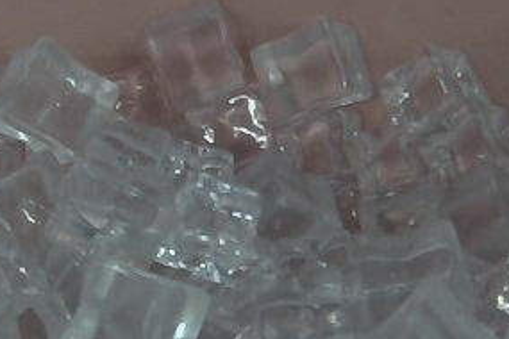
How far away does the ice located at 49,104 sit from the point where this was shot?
approx. 20.5 cm
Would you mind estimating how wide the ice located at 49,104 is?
approx. 2.6 cm
